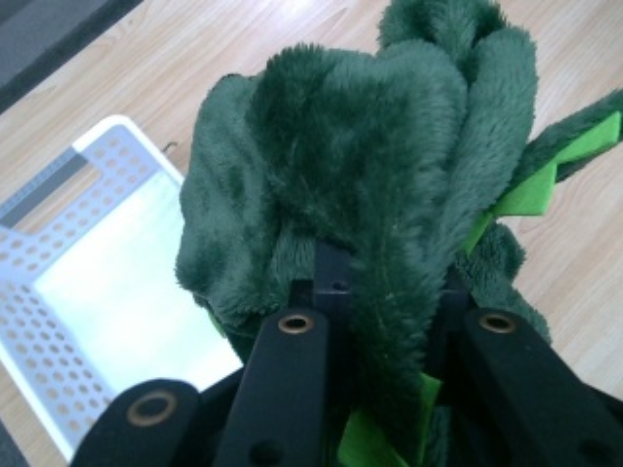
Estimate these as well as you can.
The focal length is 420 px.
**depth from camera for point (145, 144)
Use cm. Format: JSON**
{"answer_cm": 32.6}

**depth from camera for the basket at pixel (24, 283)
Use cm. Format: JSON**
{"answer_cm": 37.3}

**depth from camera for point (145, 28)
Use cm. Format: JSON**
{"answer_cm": 46.5}

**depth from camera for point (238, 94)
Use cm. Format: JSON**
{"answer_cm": 13.5}

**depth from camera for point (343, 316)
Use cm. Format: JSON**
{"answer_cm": 8.2}

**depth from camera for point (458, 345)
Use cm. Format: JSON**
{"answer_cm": 7.3}

